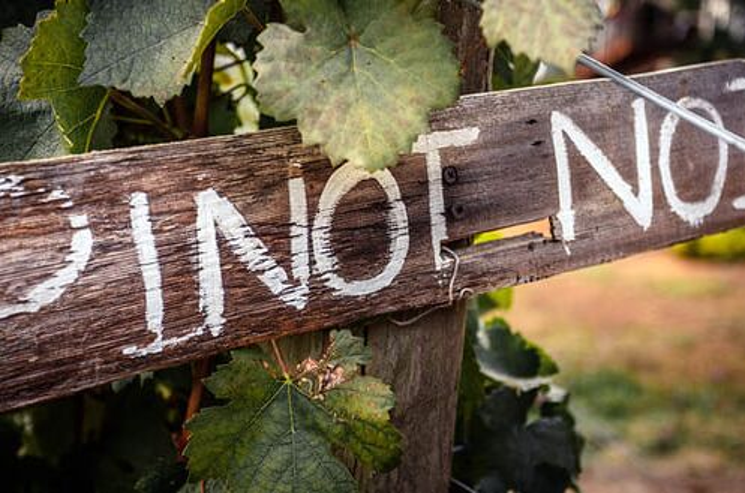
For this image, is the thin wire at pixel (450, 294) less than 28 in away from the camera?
No.
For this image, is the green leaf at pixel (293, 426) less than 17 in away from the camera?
No.
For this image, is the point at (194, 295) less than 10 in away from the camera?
No.
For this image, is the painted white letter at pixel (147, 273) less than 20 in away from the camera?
No.
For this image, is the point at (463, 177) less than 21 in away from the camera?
No.
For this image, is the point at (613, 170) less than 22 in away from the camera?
No.
